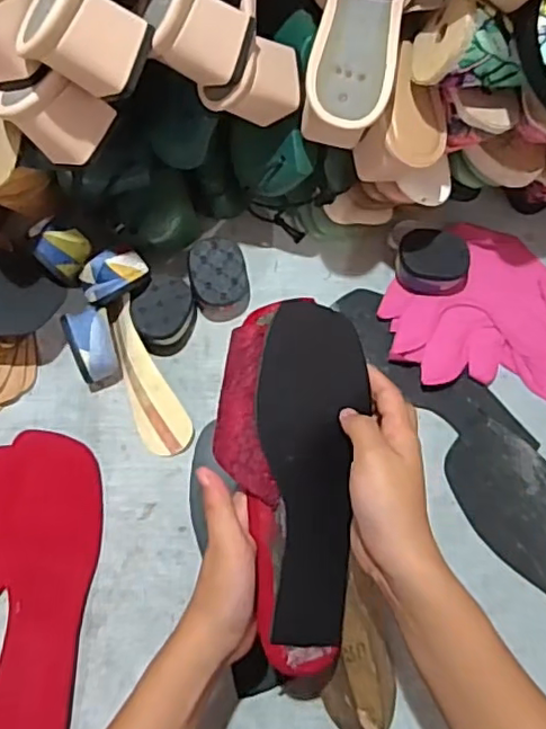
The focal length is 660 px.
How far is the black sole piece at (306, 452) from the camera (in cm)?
42.2
